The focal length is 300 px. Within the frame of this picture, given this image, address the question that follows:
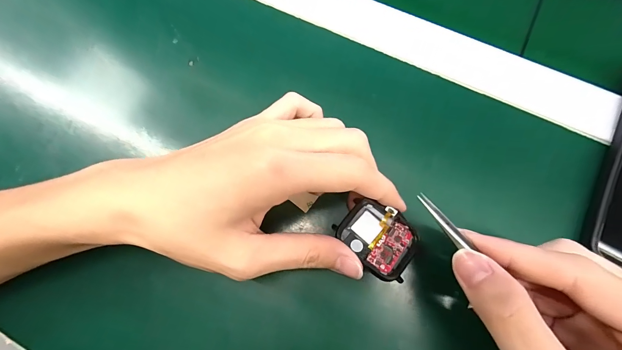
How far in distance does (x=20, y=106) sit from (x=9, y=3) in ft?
1.49

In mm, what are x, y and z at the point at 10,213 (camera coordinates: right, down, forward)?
(-158, 20, 156)

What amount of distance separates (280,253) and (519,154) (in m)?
0.21

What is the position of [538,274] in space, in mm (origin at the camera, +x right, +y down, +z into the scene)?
(102, 45, 134)

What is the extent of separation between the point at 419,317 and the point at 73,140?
11.67 inches

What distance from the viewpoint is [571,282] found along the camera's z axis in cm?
12.6

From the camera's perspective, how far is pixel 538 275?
0.13 m

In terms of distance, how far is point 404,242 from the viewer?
0.576ft

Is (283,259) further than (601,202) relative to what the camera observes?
No

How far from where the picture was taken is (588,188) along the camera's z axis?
20.4 centimetres

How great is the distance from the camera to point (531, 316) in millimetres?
122

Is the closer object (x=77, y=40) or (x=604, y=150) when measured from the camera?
(x=604, y=150)

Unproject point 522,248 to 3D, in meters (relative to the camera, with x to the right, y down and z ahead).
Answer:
(0.100, 0.035, 0.141)

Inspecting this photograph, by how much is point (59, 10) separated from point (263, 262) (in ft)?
2.32

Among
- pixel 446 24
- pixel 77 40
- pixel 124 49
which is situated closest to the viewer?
pixel 77 40

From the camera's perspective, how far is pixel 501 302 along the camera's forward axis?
0.12m

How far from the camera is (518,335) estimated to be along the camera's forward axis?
119 millimetres

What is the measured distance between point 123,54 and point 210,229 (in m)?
0.76

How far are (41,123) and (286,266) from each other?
226 millimetres

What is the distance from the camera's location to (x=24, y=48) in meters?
0.57

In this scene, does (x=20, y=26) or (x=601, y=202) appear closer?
(x=601, y=202)

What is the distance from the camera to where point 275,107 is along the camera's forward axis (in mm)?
197

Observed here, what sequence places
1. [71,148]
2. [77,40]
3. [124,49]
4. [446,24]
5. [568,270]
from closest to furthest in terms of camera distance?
[568,270] < [71,148] < [77,40] < [124,49] < [446,24]
